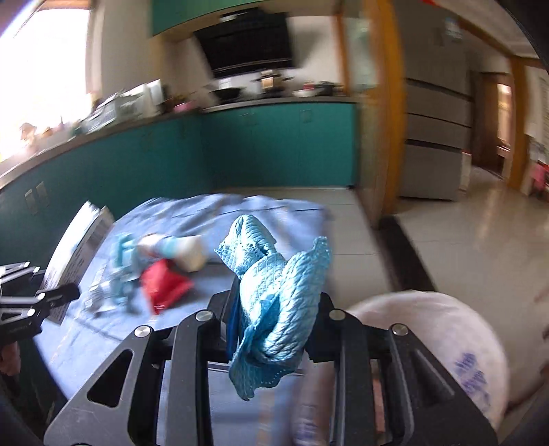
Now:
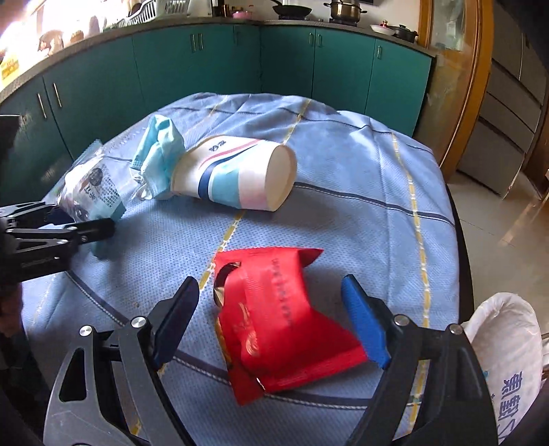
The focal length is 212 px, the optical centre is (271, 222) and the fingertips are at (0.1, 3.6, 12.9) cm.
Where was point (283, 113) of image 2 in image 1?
[203, 214]
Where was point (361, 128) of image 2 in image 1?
[258, 210]
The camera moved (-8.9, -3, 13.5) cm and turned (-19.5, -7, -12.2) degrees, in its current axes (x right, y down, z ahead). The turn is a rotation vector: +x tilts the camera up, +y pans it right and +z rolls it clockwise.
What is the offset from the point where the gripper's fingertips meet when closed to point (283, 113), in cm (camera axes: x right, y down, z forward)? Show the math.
Match in image 1: (203, 214)
Lens distortion: too large to triangulate
Estimated depth ≈ 28.6 cm
Right of the camera ≈ 1.7 cm
Down from the camera ≈ -16.2 cm
From the fingertips = (right, down, depth) − fingertips = (1.7, -16.2, 28.6) − (0.1, 3.6, 12.9) = (1.6, -19.8, 15.7) cm
If I closed now, would that point be between the fingertips? no
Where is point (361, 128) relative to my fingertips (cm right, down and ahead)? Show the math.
Match in image 1: (258, 210)
Lens distortion: too large to triangulate
Estimated depth ≈ 27.6 cm
Right of the camera ≈ 13.5 cm
Down from the camera ≈ -14.2 cm
From the fingertips = (right, down, depth) − fingertips = (13.5, -14.2, 27.6) − (0.1, 3.6, 12.9) = (13.4, -17.8, 14.7) cm
If I closed now, would that point be between the fingertips? no
